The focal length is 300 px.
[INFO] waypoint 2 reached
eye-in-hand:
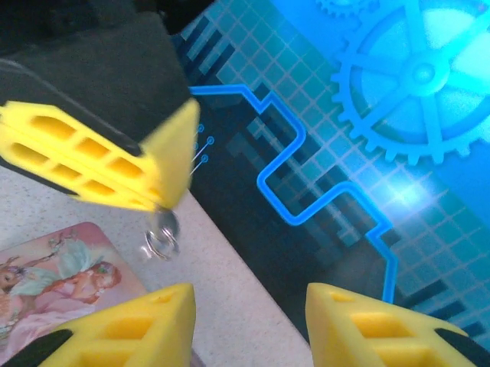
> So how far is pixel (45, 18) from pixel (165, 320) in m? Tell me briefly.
Close to 0.090 metres.
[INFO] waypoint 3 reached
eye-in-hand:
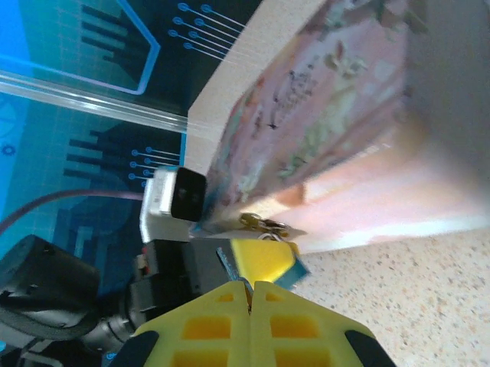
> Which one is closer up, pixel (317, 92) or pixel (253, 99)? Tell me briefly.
Pixel (317, 92) is nearer the lens.
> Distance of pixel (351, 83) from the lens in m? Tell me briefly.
The camera is 0.150 metres from pixel (351, 83).
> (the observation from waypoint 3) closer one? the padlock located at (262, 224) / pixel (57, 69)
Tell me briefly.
Pretty sure it's the padlock located at (262, 224).
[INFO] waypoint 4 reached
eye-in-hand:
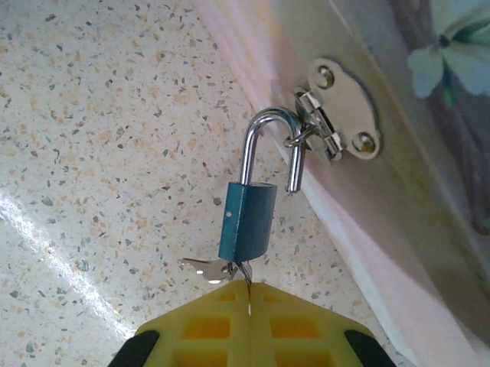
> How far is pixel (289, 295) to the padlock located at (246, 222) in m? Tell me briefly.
Around 0.025 metres.
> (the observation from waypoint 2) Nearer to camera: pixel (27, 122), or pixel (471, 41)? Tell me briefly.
Pixel (27, 122) is closest.
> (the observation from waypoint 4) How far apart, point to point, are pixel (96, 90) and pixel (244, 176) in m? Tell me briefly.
Looks like 0.081 metres.
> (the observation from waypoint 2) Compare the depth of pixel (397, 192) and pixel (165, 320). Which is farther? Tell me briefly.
Pixel (397, 192) is further.
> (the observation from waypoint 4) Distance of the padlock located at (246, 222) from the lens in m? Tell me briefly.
It's roughly 0.092 metres from the lens.
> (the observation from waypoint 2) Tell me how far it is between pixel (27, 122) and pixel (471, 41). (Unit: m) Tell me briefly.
roughly 0.578 metres
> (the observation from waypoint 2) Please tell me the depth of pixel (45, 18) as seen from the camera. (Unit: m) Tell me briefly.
About 0.085 metres.
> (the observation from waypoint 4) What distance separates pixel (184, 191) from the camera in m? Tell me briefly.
Approximately 0.131 metres.
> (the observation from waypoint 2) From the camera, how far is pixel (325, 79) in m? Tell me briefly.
I'd estimate 0.544 metres.
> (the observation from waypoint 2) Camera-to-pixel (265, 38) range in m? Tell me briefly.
0.578 metres from the camera.
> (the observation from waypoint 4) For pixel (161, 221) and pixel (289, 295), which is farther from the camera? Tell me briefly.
Pixel (161, 221) is farther.
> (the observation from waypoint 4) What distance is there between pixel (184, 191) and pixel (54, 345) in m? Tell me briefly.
Close to 0.083 metres.
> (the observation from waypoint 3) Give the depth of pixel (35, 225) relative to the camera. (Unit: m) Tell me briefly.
Its depth is about 0.727 metres.
